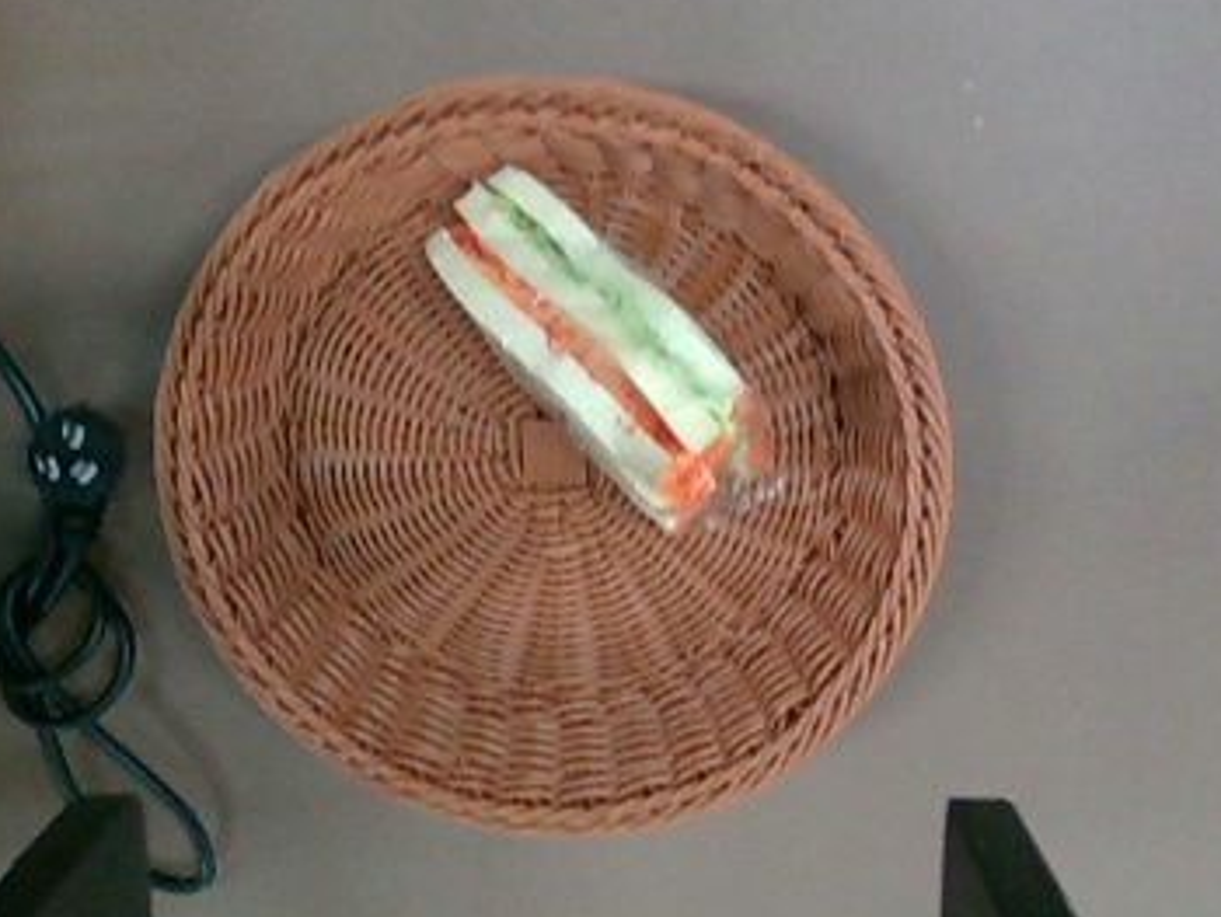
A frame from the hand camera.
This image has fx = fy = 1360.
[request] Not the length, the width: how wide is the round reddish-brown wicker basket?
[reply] 11.5in.
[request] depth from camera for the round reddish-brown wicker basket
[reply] 21.1in.
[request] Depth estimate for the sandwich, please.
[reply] 17.6in.
